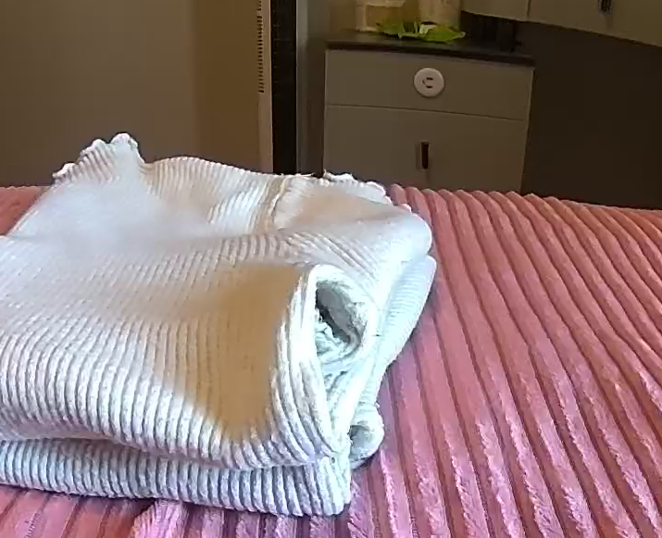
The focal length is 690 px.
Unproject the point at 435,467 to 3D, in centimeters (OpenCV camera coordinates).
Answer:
(3.7, 6.8, 23.3)

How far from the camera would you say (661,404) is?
0.820 ft

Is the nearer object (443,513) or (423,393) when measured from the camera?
(443,513)

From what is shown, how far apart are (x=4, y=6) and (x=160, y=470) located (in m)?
1.905

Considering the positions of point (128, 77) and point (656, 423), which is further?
point (128, 77)

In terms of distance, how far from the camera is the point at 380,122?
1.319 m

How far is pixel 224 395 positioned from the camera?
0.193m

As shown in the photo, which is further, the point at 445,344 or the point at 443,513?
the point at 445,344

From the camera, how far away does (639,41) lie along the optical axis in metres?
1.201

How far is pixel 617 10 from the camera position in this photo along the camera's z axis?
3.869ft

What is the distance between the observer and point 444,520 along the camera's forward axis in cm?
20.8

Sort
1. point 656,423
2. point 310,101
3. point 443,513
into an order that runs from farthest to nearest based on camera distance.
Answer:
point 310,101 > point 656,423 > point 443,513

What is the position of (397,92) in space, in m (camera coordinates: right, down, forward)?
(0.125, -0.342, 1.291)

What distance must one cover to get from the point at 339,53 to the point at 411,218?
1.021 meters

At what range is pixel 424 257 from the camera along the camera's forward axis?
1.038 feet

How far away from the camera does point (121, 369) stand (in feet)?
0.656

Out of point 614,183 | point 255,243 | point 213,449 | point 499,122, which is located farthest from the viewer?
point 614,183

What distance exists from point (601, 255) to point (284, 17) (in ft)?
3.871

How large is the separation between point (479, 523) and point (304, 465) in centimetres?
6.3

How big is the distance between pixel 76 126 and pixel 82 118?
0.034m

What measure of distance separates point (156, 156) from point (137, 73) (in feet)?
0.790

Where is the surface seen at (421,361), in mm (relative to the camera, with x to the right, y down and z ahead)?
(39, 39, 291)

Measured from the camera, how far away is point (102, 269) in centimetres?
27.1
